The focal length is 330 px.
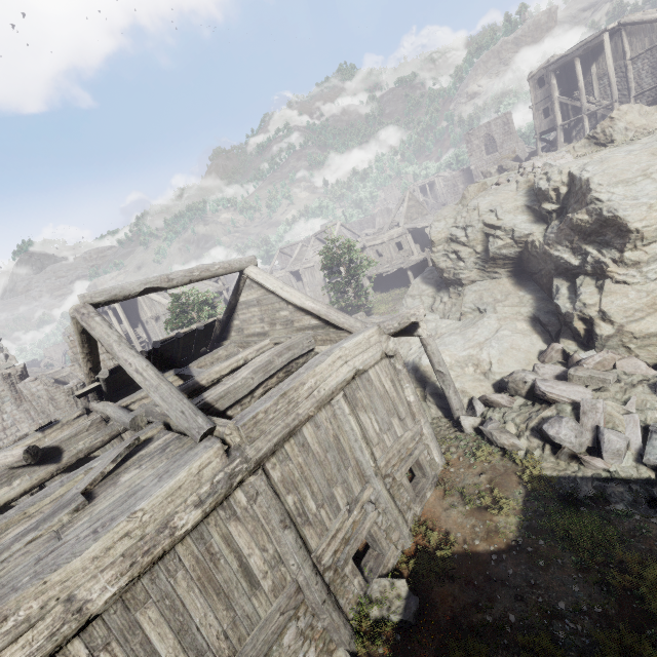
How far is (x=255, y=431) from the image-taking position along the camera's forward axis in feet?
18.7

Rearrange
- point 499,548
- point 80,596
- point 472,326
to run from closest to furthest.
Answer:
point 80,596 < point 499,548 < point 472,326

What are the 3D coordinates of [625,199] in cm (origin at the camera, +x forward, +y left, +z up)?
(951, -860, 373)

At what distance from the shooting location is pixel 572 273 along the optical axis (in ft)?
37.4

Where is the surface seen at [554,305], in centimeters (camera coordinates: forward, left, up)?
(1177, -811, 83)

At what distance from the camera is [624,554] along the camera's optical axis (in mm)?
5992

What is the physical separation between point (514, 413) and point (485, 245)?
27.9ft

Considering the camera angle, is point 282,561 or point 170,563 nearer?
point 170,563

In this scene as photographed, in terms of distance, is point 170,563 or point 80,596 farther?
point 170,563

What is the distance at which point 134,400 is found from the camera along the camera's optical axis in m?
10.1

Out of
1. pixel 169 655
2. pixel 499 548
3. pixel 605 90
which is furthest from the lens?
pixel 605 90

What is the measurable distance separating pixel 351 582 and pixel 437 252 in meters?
14.9

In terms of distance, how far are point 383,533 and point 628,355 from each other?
28.5ft

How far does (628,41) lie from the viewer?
27484 millimetres

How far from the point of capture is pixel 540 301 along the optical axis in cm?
1316

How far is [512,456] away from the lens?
8.97m

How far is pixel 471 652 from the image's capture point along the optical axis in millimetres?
5613

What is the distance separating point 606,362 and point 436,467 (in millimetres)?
5712

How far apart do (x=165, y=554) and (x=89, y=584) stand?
0.87 m

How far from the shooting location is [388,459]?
801 centimetres

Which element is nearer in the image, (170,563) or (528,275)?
(170,563)

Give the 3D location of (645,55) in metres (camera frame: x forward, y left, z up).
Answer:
(26.97, -26.00, 22.38)

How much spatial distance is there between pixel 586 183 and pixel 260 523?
13379 millimetres
